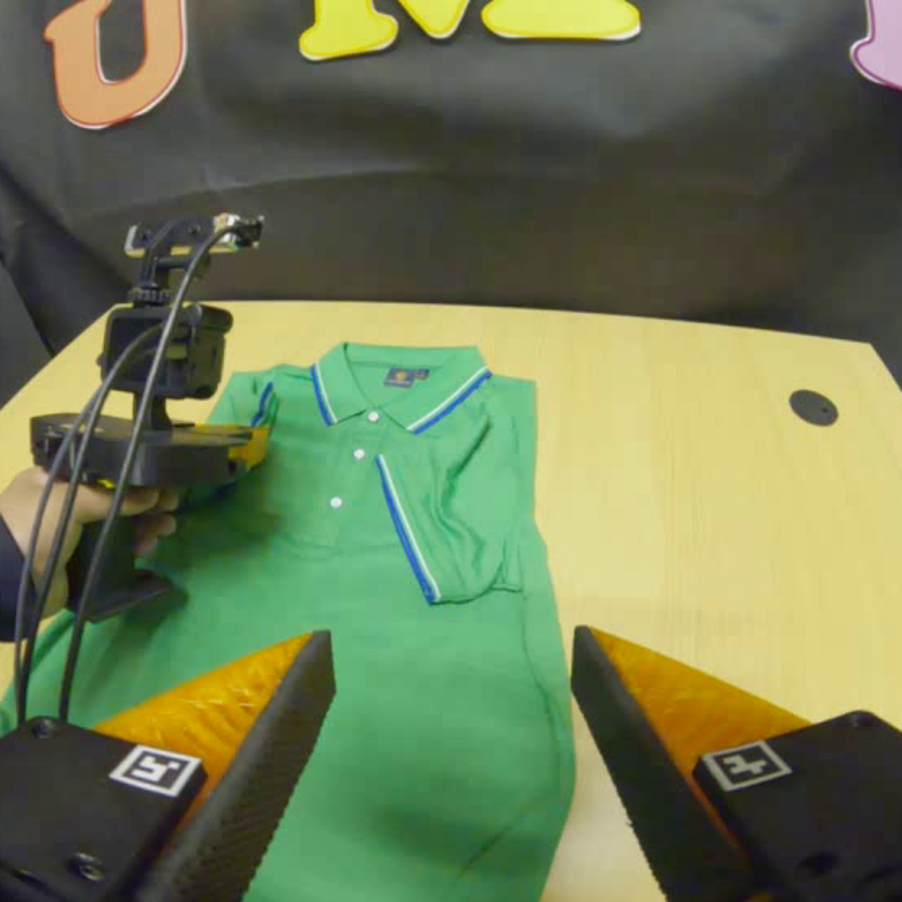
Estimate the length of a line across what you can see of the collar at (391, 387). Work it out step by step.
Physical size ≈ 15.9 cm
Edge pixels: (313, 385), (472, 391)
Size in the image = √((472 − 313)² + (391 − 385)²) = 159 px
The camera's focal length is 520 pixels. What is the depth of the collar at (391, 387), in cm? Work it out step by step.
Distance = focal length × physical size / size in the image = 520 × 15.9 / 159 = 52.0 cm
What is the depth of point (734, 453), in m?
0.399
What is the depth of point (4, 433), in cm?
48.0
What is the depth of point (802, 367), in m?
0.479
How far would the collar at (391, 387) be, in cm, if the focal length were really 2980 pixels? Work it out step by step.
Distance = focal length × physical size / size in the image = 2980 × 15.9 / 159 = 298.0 cm
